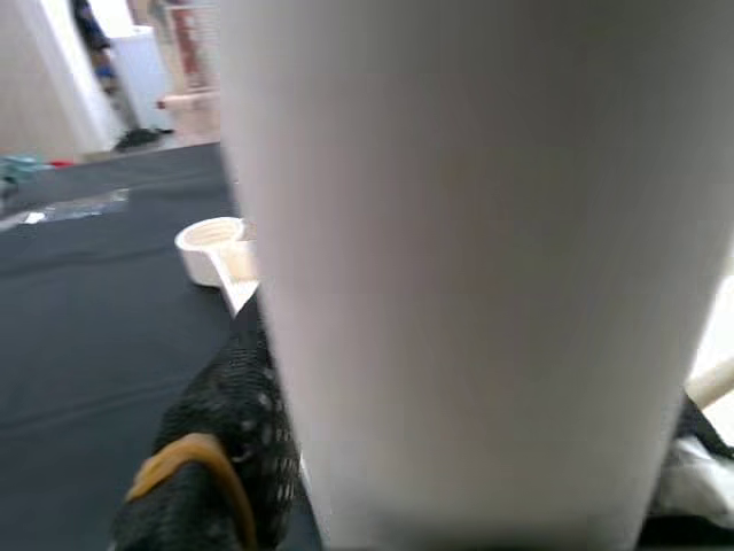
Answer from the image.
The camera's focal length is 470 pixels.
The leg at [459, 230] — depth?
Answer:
47 mm
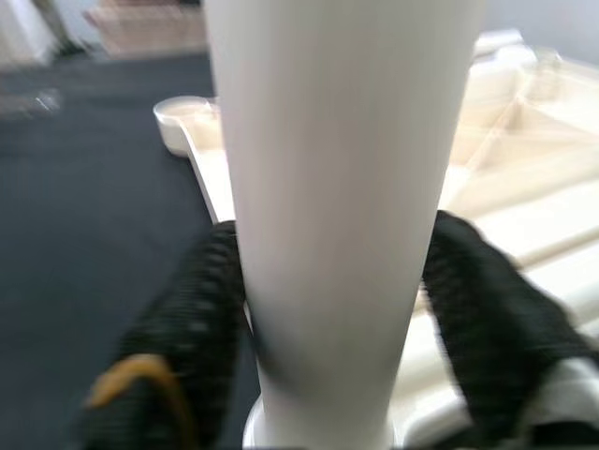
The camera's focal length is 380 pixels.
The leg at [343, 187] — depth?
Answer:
55 mm
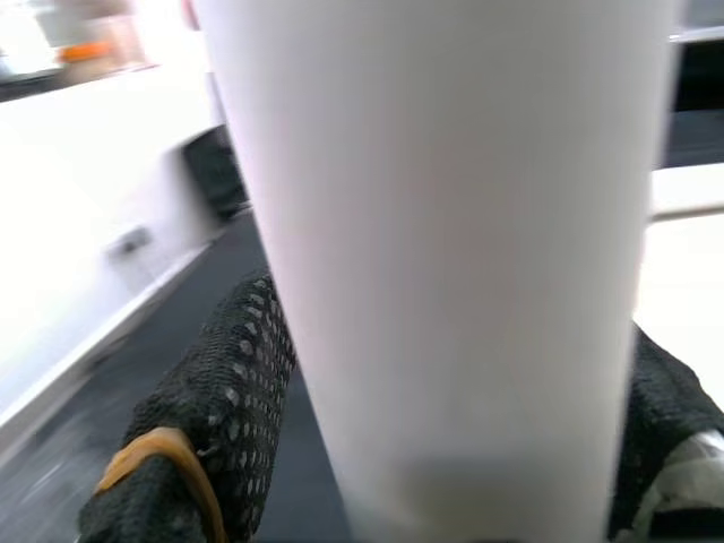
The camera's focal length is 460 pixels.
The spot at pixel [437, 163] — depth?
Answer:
45 mm
